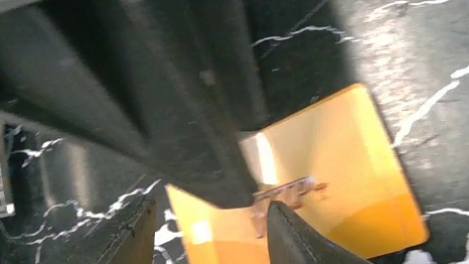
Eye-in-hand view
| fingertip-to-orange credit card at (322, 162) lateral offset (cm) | right 4 |
